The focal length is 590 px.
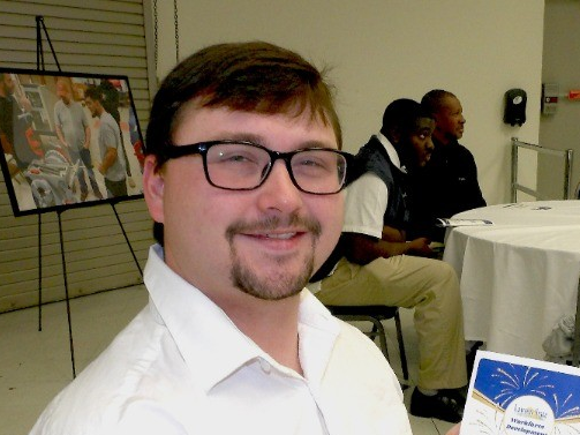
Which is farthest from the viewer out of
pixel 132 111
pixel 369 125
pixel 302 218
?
pixel 369 125

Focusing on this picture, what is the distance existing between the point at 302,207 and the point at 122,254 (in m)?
3.83

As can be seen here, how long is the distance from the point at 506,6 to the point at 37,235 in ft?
13.6

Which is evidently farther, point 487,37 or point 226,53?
point 487,37

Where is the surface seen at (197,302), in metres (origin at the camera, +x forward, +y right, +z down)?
(0.76, -0.12, 0.11)

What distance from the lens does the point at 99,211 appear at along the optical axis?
4.22 meters

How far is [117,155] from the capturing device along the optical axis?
3.16 metres

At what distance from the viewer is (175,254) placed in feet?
2.62

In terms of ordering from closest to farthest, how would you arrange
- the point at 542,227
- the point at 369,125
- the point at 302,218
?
the point at 302,218 → the point at 542,227 → the point at 369,125

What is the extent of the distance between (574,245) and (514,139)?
128 inches

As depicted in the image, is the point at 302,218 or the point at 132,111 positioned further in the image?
the point at 132,111

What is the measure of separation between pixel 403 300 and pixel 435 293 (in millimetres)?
133

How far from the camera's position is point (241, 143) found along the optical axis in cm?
73

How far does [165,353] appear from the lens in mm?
713

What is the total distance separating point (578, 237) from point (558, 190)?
3.63m

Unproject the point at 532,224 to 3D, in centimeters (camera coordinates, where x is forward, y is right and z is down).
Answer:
(248, 104, 3)

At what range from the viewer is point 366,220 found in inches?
89.7

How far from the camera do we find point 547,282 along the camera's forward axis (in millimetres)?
2066

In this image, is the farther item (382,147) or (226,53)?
(382,147)

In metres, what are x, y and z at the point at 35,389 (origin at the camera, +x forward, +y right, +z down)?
(2.76, -1.18, 0.80)

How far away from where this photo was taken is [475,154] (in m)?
5.07

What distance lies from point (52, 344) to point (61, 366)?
0.36 meters

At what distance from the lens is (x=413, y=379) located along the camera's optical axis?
2684 millimetres
